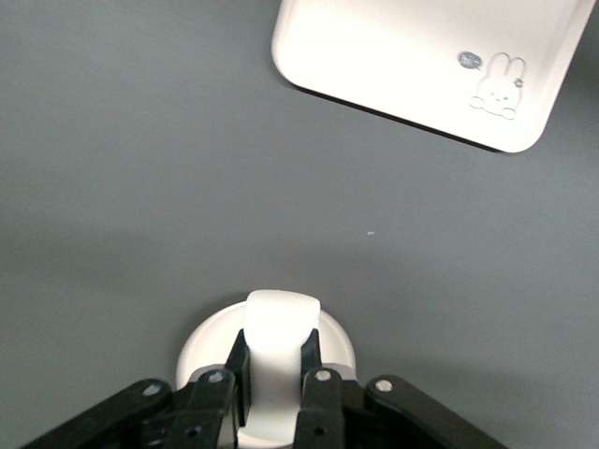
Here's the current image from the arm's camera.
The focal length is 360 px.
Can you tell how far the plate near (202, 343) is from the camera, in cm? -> Roughly 40.8 cm.
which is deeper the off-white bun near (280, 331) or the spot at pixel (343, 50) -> Probably the spot at pixel (343, 50).
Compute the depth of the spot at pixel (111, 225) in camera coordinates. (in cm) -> I'd estimate 38.5 cm.
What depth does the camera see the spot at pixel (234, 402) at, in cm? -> The camera is 11.7 cm from the spot at pixel (234, 402).
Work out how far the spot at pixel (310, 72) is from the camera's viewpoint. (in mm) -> Around 363 mm.
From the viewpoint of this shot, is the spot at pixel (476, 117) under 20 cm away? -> no
